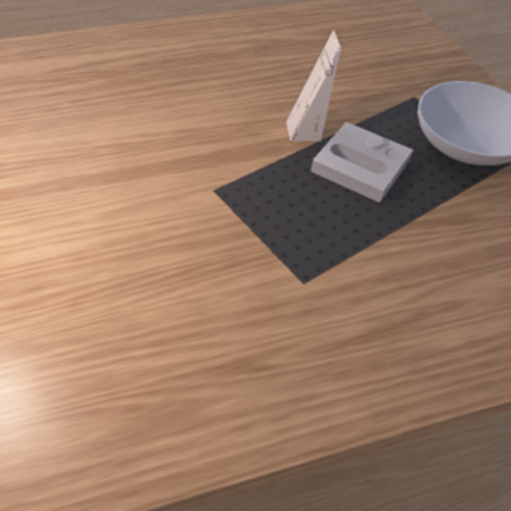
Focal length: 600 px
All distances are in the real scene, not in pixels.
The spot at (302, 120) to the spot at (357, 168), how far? Approx. 117 mm.
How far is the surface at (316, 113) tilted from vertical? Approx. 0 degrees.
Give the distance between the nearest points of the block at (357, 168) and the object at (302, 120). Approx. 21 mm.
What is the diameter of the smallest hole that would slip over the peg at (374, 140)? Approx. 26 mm.
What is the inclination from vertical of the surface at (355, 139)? Approx. 90 degrees.
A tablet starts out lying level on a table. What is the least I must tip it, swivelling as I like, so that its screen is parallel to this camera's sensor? Approx. 40 degrees.
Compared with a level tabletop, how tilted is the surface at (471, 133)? Approx. 1 degree.
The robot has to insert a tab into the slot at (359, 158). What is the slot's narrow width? Approx. 30 mm.
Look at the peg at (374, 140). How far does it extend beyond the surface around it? Approx. 8 mm.
